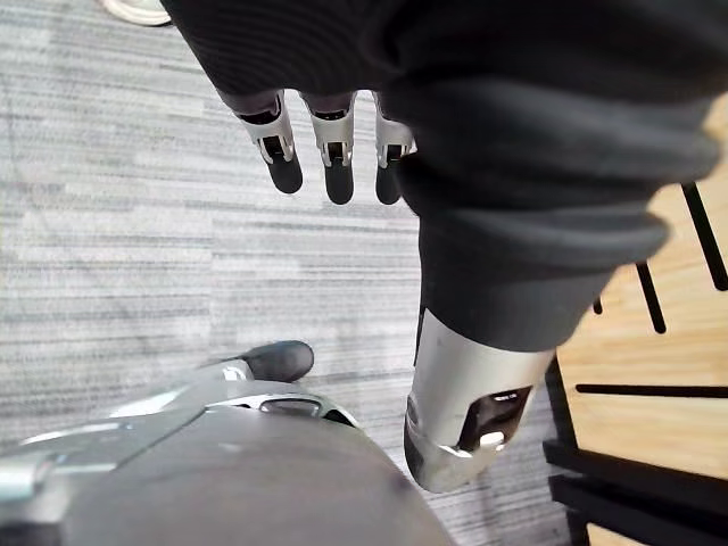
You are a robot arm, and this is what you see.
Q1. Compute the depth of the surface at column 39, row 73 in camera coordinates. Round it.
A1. 54 centimeters.

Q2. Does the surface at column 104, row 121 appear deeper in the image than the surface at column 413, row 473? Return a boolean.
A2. True

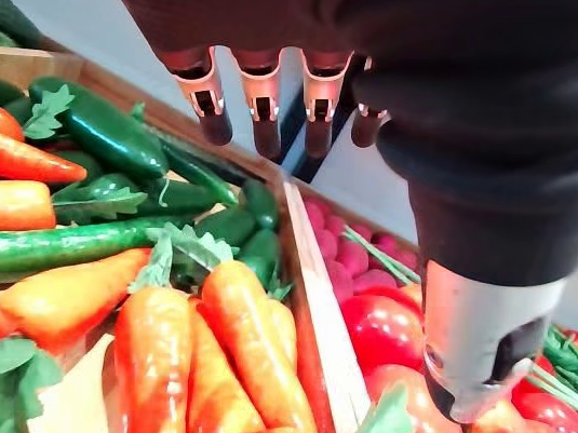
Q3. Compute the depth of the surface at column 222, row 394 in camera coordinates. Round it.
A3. 16 centimeters.

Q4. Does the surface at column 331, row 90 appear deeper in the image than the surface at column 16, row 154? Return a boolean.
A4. False

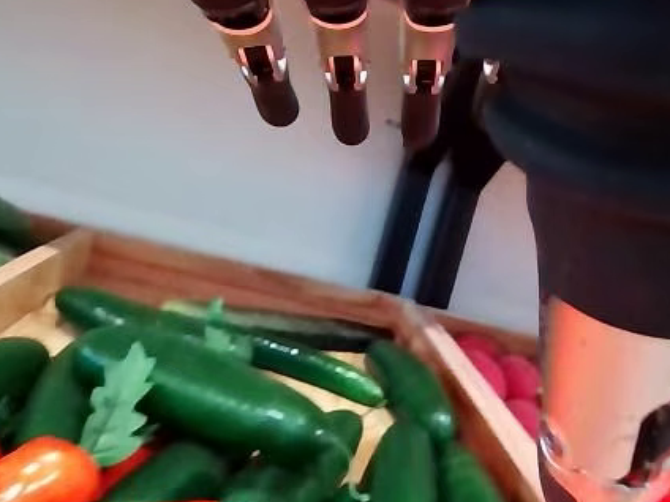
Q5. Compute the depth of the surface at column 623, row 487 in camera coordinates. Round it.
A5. 8 centimeters.

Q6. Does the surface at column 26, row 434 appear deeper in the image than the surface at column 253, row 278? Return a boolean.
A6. False

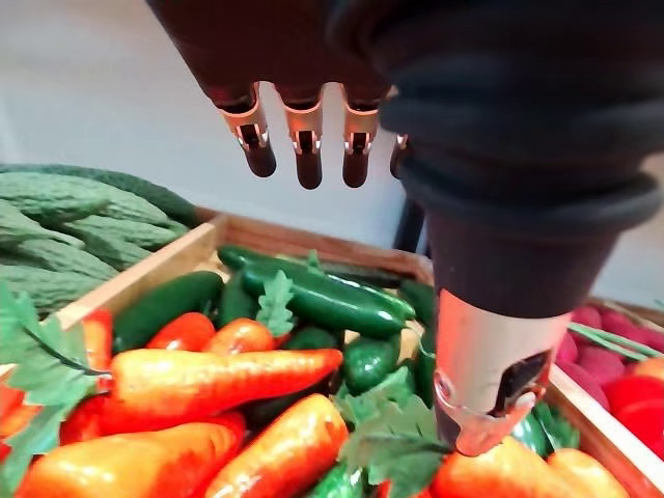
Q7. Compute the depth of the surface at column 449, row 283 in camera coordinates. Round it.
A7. 6 centimeters.

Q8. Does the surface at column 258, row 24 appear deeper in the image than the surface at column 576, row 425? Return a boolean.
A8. False

